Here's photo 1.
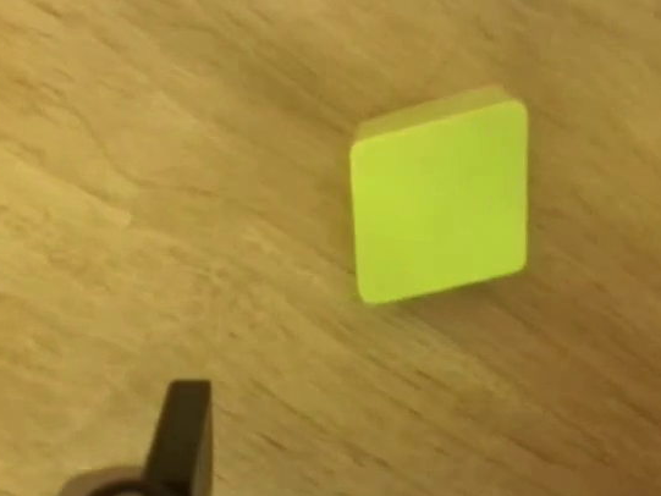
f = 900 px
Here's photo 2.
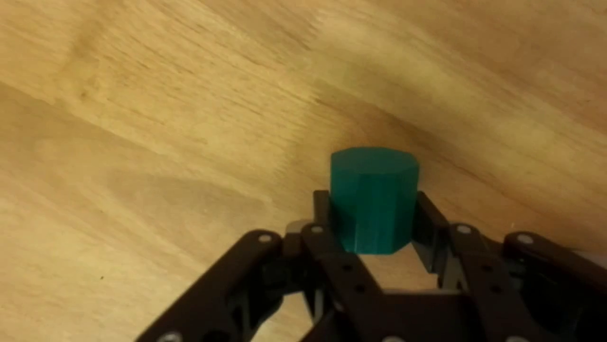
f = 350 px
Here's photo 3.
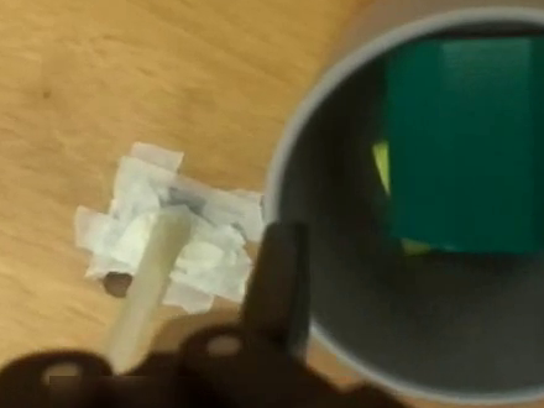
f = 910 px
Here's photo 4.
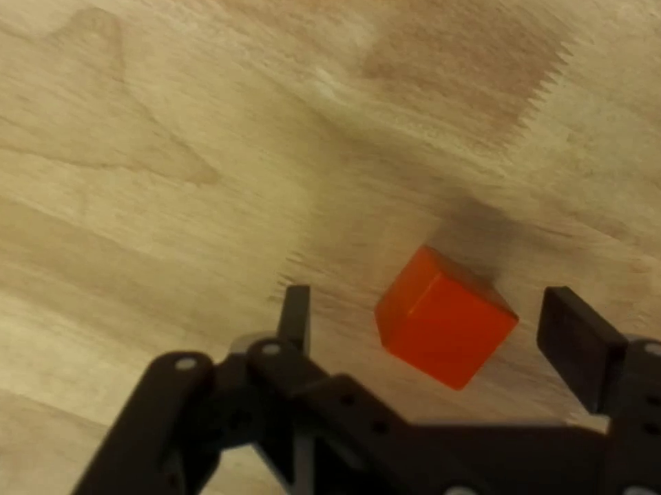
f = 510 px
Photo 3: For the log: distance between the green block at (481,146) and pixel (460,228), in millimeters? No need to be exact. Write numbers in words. eighteen millimetres
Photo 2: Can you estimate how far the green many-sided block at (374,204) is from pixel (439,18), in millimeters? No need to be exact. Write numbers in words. ninety-two millimetres
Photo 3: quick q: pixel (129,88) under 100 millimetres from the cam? nope
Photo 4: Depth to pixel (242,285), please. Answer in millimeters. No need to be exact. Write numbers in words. one hundred eighty-seven millimetres
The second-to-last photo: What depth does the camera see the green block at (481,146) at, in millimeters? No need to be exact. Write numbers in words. one hundred sixty-seven millimetres
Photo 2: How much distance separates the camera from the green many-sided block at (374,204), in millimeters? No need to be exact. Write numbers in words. one hundred forty-three millimetres
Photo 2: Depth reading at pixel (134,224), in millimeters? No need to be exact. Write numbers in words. two hundred twenty millimetres
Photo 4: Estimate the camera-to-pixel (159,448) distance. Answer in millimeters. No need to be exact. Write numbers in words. eighty-six millimetres
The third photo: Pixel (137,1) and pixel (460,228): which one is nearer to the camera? pixel (460,228)
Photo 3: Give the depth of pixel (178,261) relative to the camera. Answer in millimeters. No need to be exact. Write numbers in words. two hundred forty-nine millimetres
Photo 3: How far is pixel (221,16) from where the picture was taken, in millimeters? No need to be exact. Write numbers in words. two hundred seventeen millimetres
